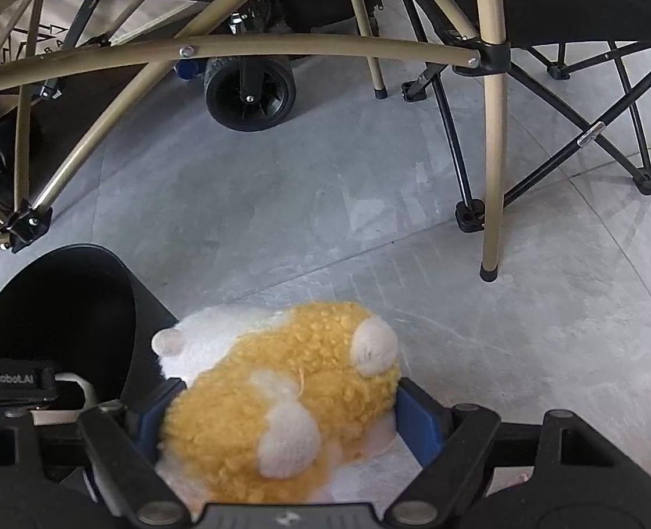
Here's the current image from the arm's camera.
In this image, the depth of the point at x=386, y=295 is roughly 21.5 inches.
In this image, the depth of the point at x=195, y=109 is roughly 36.1 inches.
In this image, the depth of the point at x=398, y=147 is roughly 27.2 inches.
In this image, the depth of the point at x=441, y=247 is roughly 22.3 inches.
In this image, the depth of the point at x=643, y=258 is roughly 18.8 inches.
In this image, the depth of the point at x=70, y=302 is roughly 14.5 inches.
